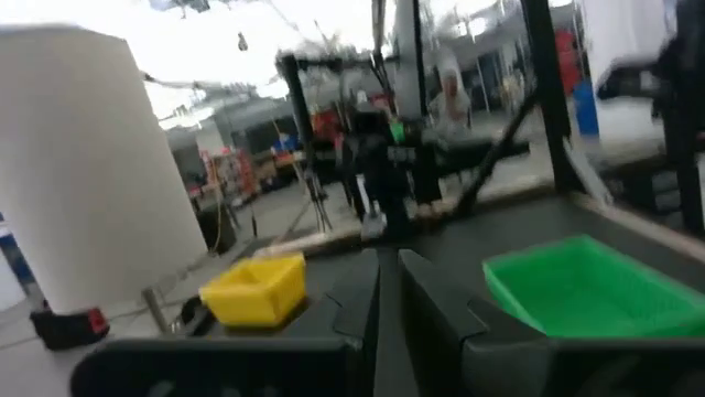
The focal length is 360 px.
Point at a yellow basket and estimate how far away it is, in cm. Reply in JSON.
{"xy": [250, 297], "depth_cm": 54.7}
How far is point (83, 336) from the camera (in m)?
2.481
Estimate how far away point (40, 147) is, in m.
0.293
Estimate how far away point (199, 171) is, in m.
4.333
